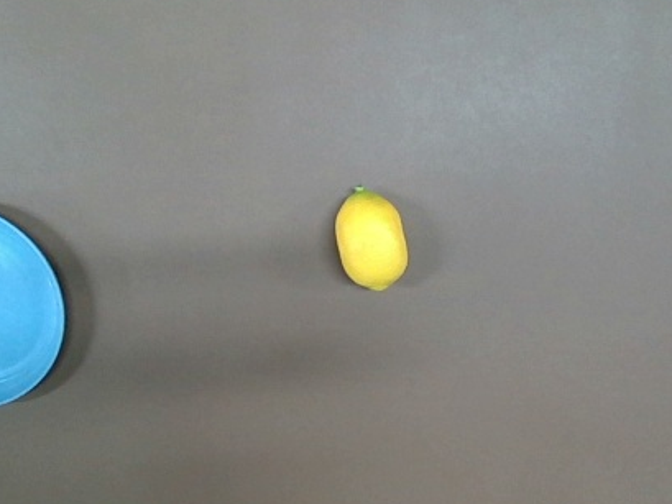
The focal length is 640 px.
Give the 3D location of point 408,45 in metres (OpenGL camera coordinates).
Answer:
(0.065, 0.182, -0.570)

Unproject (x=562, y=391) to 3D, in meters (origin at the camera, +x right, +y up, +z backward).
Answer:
(0.225, -0.138, -0.607)

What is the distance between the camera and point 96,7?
58.9cm

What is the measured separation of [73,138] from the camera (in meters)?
0.608

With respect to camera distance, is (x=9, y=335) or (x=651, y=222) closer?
(x=651, y=222)

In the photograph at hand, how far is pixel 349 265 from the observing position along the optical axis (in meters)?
0.560

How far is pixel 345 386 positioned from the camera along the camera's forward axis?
0.624 metres

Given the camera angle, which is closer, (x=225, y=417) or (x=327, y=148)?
(x=327, y=148)

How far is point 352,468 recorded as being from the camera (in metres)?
0.637

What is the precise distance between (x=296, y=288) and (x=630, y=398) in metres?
0.348

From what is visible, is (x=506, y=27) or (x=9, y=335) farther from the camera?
(x=9, y=335)

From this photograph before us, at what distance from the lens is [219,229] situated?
24.03 inches

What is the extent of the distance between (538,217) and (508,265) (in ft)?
0.171

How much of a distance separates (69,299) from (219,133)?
0.715ft

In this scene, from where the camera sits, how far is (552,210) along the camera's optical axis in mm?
581

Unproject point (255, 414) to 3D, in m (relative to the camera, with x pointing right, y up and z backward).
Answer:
(-0.080, -0.163, -0.636)

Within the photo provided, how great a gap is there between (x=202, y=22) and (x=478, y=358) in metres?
0.399

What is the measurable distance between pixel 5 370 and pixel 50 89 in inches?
10.61

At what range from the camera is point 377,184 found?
592mm

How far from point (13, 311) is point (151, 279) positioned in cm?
13.5

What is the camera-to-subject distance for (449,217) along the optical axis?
23.25 inches
